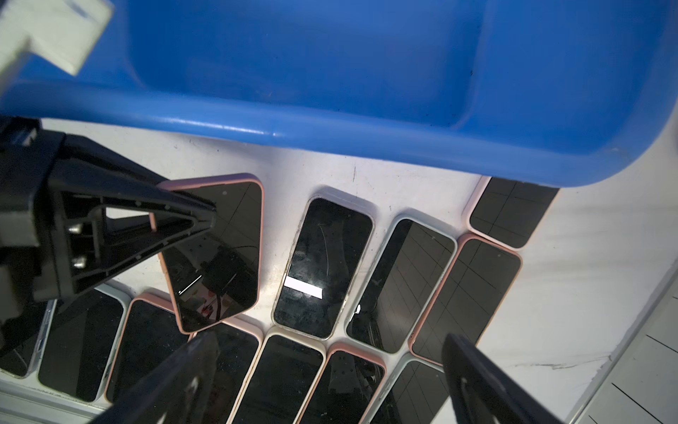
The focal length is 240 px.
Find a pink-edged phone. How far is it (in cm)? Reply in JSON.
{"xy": [483, 268], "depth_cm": 26.1}
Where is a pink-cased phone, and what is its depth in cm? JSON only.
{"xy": [467, 237], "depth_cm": 25.5}
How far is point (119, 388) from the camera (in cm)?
27.9
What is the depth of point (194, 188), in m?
0.15
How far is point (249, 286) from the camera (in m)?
0.22
